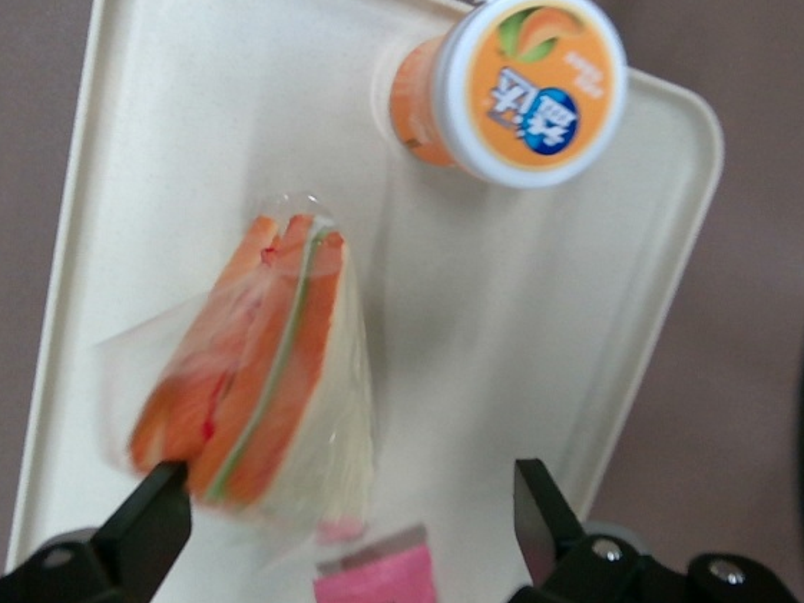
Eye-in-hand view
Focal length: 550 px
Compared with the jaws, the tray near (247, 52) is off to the left.
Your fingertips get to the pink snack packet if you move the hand 0.01 m right, 0.11 m down and 0.09 m forward.
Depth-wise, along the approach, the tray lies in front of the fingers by 0.07 m.
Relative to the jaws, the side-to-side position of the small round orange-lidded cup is 0.04 m right.
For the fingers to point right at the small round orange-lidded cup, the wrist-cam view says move up.
